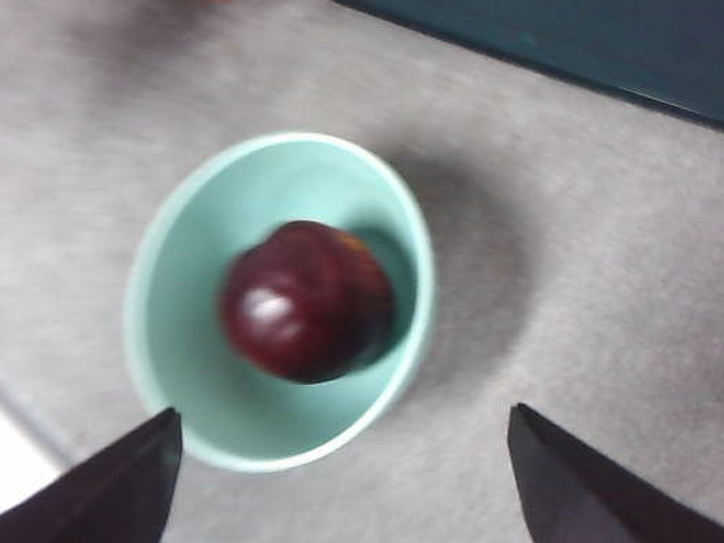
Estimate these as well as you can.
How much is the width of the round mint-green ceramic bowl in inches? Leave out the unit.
4.9
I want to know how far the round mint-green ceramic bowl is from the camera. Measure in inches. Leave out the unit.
9.5
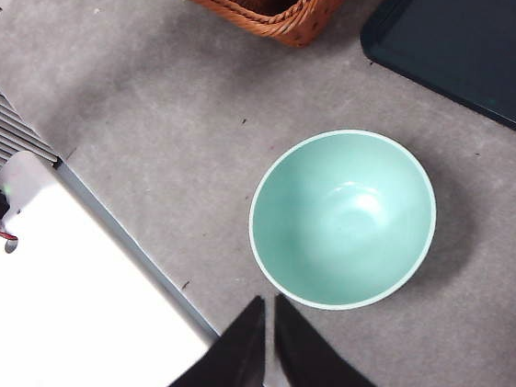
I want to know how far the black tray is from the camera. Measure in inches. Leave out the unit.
12.6
